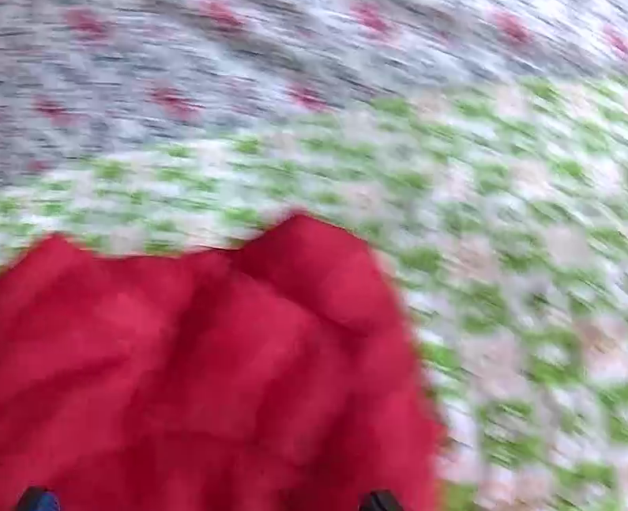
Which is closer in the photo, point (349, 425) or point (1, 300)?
point (349, 425)

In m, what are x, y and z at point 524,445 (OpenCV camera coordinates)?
(0.122, 0.096, 0.239)

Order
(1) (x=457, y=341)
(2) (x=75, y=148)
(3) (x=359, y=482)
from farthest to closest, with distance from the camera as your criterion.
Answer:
(2) (x=75, y=148) → (1) (x=457, y=341) → (3) (x=359, y=482)

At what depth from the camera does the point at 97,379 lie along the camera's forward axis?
0.699 feet

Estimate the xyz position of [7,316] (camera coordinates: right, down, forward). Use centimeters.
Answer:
(-18.3, 3.0, 24.9)

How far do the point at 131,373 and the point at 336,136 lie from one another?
13.73 inches

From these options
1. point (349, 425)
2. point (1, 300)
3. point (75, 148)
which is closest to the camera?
point (349, 425)

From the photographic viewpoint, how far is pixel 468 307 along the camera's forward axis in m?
0.329

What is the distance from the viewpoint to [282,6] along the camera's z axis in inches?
17.51

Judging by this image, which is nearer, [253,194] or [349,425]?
[349,425]

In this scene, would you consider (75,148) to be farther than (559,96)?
Yes

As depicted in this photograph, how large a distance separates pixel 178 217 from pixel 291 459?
343 mm

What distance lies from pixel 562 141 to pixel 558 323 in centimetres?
22.4

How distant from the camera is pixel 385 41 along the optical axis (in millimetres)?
467

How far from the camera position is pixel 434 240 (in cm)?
38.7

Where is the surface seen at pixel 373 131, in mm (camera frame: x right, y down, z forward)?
(63, -126, 484)

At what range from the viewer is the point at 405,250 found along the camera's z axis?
388 mm

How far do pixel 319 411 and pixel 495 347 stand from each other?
15.0 cm

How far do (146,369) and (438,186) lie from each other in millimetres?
309

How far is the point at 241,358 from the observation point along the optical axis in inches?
8.90

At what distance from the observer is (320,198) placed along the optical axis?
0.462 meters

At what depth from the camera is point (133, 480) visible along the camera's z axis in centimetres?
17.7

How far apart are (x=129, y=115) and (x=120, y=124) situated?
18 millimetres
